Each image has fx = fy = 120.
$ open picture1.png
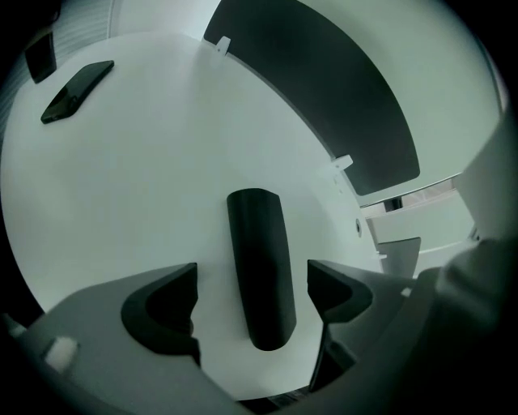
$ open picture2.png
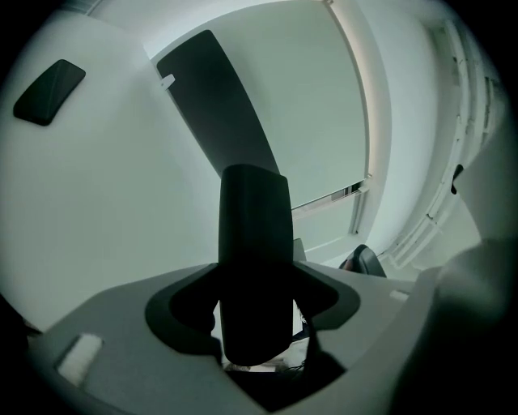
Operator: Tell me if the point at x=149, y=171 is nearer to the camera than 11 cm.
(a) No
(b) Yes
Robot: a
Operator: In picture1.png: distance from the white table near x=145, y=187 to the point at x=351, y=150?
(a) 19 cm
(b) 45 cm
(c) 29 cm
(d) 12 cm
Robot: b
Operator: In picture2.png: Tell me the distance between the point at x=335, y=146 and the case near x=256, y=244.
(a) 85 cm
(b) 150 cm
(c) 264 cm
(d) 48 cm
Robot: a
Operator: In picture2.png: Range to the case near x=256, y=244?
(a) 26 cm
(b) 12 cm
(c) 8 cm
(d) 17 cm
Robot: c
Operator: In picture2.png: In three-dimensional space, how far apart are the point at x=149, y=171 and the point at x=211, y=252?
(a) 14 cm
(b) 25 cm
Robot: b
